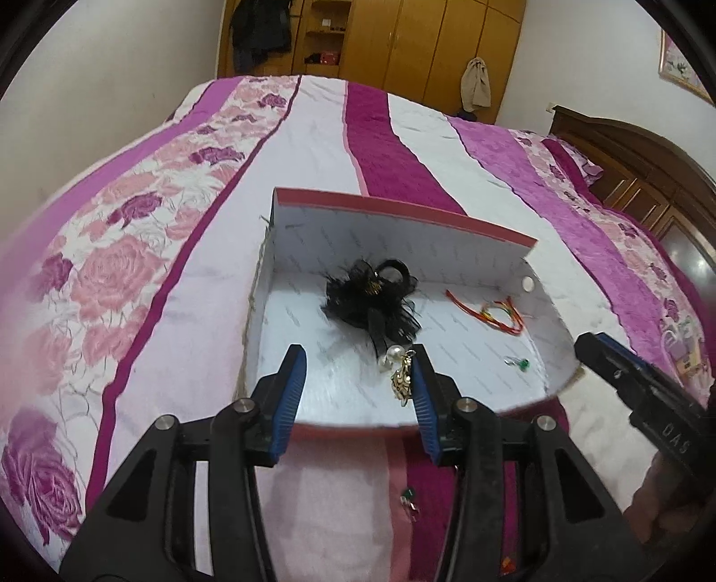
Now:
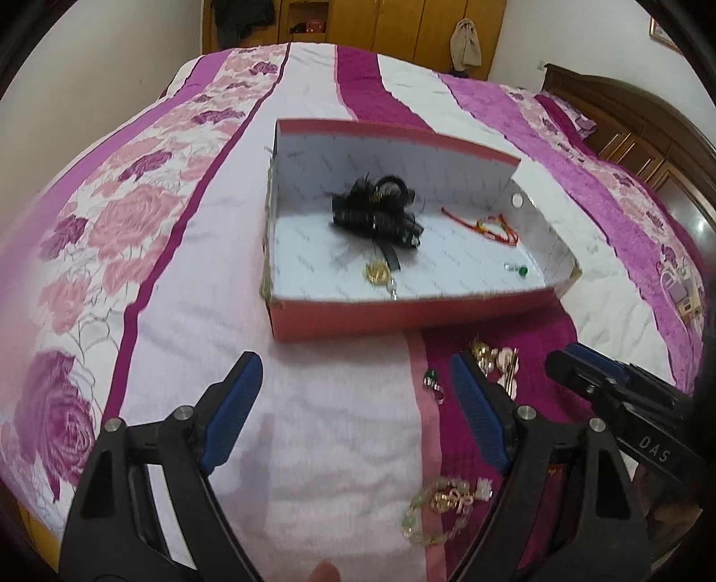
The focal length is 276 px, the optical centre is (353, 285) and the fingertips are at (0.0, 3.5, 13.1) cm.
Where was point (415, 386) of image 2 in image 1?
[390, 504]
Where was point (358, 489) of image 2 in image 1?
out of view
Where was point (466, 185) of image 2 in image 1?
[475, 264]
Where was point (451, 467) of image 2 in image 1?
[420, 571]
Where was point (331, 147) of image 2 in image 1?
[333, 222]
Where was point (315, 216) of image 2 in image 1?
[308, 294]
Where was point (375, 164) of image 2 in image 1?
[379, 241]
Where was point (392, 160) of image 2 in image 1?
[398, 238]
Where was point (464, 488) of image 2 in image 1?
out of view
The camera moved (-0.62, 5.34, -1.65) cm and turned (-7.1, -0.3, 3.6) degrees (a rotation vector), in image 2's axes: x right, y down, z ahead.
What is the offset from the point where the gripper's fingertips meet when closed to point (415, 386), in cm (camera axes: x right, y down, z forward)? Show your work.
Match in image 1: (390, 504)
Lens distortion: too large to triangulate
Depth by eye ≈ 16.1 cm
Right of the camera ≈ 3.9 cm
Down from the camera ≈ 6.3 cm
Offset = (right, down, depth) − fingertips = (3.9, 6.3, 16.1) − (0.0, 3.5, 13.1) = (3.9, 2.8, 3.0) cm
Between the fingers? no
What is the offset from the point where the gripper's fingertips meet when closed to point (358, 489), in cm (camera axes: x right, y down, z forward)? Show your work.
Match in image 1: out of view, so can't triangulate
Depth by eye ≈ 12.0 cm
Right of the camera ≈ 0.3 cm
Down from the camera ≈ 11.2 cm
Offset = (right, down, depth) − fingertips = (0.3, 11.2, 12.0) − (0.0, 3.5, 13.1) = (0.3, 7.7, -1.1) cm
Between the fingers? no
